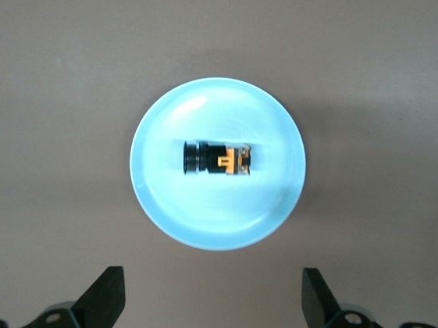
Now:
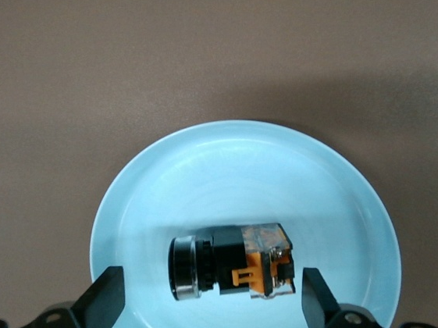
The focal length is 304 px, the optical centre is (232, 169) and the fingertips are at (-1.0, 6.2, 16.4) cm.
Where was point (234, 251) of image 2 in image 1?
[220, 148]
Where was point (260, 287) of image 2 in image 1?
[231, 169]
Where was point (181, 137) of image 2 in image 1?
[194, 85]
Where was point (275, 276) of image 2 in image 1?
[240, 163]
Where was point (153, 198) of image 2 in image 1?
[172, 121]
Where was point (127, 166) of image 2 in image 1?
[161, 98]
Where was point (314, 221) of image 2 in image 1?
[262, 140]
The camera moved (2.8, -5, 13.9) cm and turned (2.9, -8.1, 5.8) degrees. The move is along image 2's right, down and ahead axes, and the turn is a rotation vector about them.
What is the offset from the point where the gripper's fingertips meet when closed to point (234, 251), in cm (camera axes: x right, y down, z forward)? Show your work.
Match in image 1: (220, 148)
Lens distortion: small
Corrected for the turn = (220, 148) rotated by (-2.9, 8.1, -5.8) degrees = (262, 163)
Shift in y = 163 - 251 = -88 px
Pixels from centre = 163 - 169 = -6 px
Depth = (focal length * move down - pixels from centre * move ahead) / shift = (304 * (-5) - (-6) * 13.9) / (-88) = (-1520 - (-83.4)) / (-88) = -1436.6 / (-88) = 16.3 cm
Right of the camera = (x - centre x) * depth / focal length = (234 - 232) * 16.3 / 304 = 0.1 cm
Down from the camera = (y - centre y) * depth / focal length = (251 - 169) * 16.3 / 304 = 4.4 cm
From the fingertips = (right, down, depth) - fingertips = (0.1, 4.4, 16.3) - (-1.0, 6.2, 16.4) = (1.1, -1.8, -0.1) cm
Would closing now pinch that exact spot? maybe
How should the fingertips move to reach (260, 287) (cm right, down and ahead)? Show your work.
Match in image 1: (231, 169)
Lens distortion: small
Corrected for the turn = (231, 169) rotated by (-2.9, 8.1, -5.8) degrees = (275, 182)
Shift in y = 182 - 287 = -105 px
Pixels from centre = 182 - 169 = 13 px
Depth = (focal length * move down - pixels from centre * move ahead) / shift = (304 * (-5) - 13 * 13.9) / (-105) = (-1520 - 180.7) / (-105) = -1700.7 / (-105) = 16.2 cm
Right of the camera = (x - centre x) * depth / focal length = (260 - 232) * 16.2 / 304 = 1.5 cm
Down from the camera = (y - centre y) * depth / focal length = (287 - 169) * 16.2 / 304 = 6.3 cm
From the fingertips = (right, down, depth) - fingertips = (1.5, 6.3, 16.2) - (-1.0, 6.2, 16.4) = (2.5, 0.1, -0.2) cm
Would closing now pinch that exact spot? maybe
